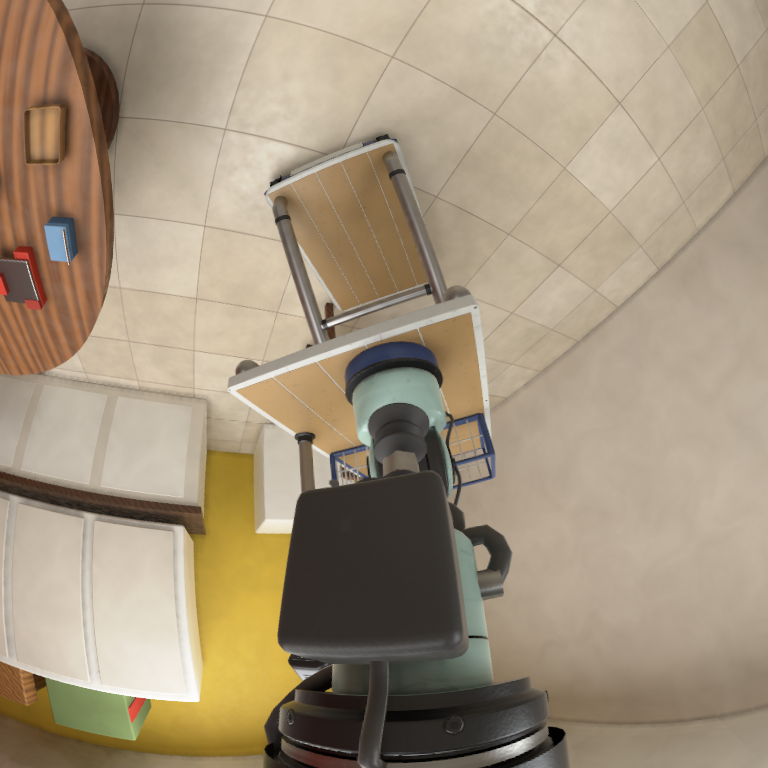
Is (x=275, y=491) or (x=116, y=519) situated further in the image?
(x=275, y=491)

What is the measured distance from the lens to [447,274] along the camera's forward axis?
1675 millimetres

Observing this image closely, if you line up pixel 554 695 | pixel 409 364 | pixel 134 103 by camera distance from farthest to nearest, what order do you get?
pixel 554 695
pixel 134 103
pixel 409 364

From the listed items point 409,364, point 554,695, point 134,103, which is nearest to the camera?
point 409,364

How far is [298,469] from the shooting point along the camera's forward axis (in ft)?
8.748

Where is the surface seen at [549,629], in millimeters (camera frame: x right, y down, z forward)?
(1396, 2070, 2059)

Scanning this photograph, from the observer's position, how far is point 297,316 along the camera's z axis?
177.6 centimetres

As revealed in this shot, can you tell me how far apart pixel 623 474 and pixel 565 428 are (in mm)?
637

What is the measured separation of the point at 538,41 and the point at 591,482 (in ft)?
8.698

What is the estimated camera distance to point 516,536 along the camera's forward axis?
2.650 metres

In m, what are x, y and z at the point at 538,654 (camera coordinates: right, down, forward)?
(1.356, 2.374, 2.052)

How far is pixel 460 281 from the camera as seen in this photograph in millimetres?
1729

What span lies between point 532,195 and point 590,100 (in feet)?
1.832

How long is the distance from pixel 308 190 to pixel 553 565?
9.798 feet

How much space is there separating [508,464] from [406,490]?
314.9 centimetres

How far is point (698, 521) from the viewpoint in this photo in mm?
1307

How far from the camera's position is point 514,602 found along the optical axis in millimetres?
2467

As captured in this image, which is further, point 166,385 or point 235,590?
point 235,590

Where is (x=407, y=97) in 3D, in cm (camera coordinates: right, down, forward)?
(8.3, -101.8, 88.7)

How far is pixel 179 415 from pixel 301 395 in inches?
78.84

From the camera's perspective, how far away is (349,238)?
125.7 cm

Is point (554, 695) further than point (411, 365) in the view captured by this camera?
Yes

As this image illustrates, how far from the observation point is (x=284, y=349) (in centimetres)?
199.3
